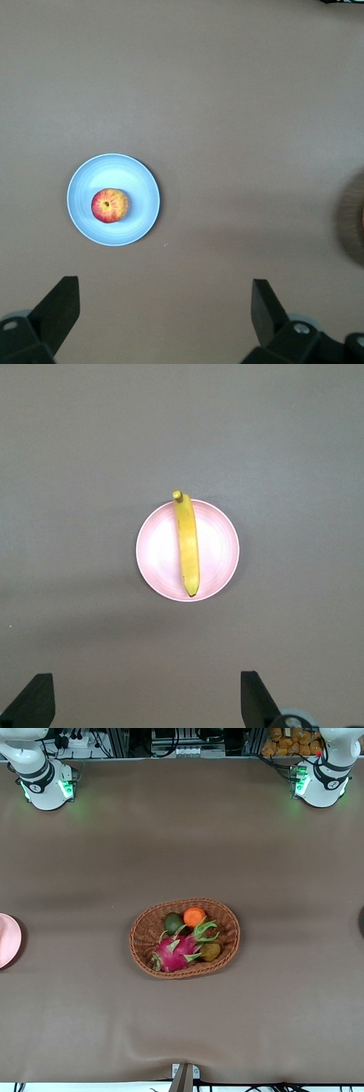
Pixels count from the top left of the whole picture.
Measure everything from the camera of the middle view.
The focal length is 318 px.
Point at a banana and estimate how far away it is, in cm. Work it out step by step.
Pixel: (187, 545)
Edges: (182, 492), (193, 595)
Span in the image = √((193 - 182)² + (595 - 492)²) = 104 px
Real span ≈ 18.7 cm
Depth = focal length × real span / span in the image = 318 × 18.7 / 104 = 57.2 cm
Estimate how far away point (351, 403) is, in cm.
58.6
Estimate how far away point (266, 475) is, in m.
0.606
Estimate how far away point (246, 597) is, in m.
0.629
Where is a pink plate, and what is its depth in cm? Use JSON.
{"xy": [220, 548], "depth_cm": 61.2}
